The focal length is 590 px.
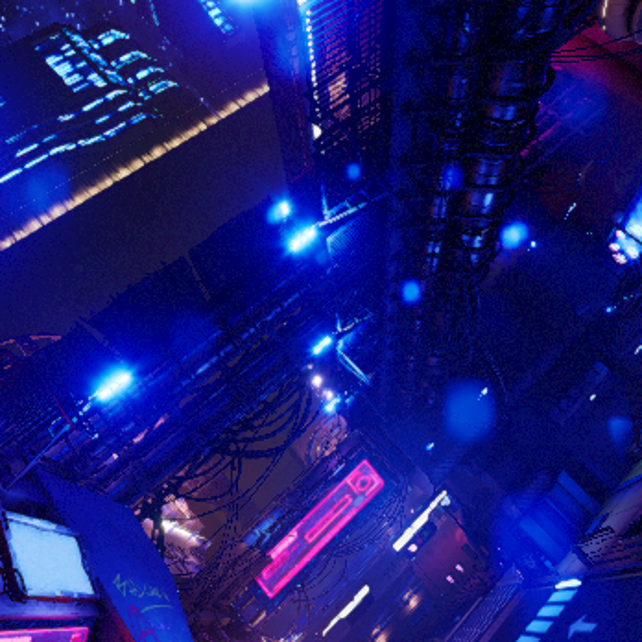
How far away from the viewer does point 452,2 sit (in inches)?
409

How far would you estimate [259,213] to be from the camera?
82.7 ft

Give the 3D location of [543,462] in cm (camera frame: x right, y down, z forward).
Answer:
(1360, 828, 3648)

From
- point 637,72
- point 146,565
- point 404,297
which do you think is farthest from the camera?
point 637,72

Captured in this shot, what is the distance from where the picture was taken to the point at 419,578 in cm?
7354

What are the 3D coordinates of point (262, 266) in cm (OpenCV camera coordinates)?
(-262, -273, 2805)

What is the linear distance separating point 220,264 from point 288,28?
3707 cm

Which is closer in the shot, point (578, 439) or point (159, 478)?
point (159, 478)

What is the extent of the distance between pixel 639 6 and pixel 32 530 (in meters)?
23.5

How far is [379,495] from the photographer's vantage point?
2168 inches

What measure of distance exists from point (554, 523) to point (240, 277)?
72.6 feet

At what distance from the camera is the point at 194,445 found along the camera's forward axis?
25.4 metres

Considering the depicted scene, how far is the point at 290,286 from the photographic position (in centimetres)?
2824

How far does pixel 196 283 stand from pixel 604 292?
27.8 m

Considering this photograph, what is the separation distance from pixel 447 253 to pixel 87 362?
587 inches

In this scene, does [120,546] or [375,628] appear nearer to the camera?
[120,546]

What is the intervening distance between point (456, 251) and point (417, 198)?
4.42 m

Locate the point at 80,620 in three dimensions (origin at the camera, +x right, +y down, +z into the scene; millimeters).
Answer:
(-4980, 6140, 14344)

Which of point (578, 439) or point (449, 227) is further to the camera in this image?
point (578, 439)

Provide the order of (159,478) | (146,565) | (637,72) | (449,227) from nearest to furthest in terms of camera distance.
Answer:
(449,227) < (146,565) < (159,478) < (637,72)

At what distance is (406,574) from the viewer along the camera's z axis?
241ft

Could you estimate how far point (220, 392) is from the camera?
27475 mm

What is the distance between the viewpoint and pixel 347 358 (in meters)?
23.3
